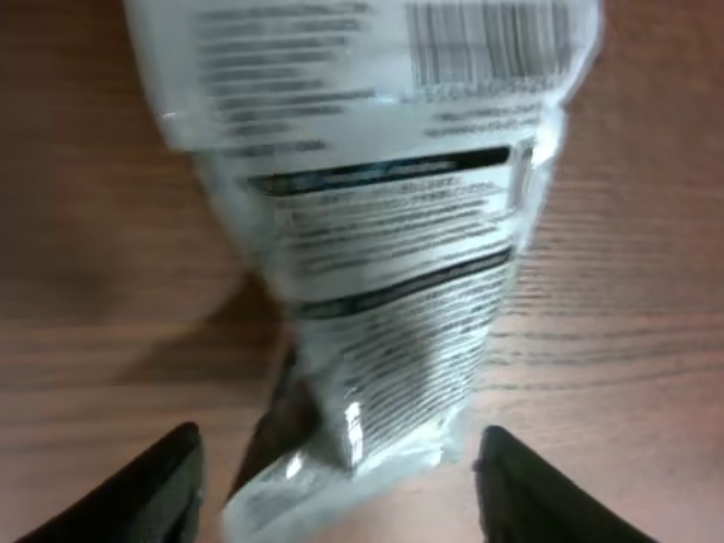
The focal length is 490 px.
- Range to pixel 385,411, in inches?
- Approximately 4.0 inches.
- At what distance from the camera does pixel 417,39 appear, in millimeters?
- Approximately 77 millimeters.
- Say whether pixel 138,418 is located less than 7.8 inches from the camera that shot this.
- Yes.
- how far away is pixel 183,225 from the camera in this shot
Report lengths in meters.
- Approximately 0.101 meters.
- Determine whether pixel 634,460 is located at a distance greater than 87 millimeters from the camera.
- Yes.
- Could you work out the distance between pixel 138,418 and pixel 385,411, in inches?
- Approximately 2.5 inches.
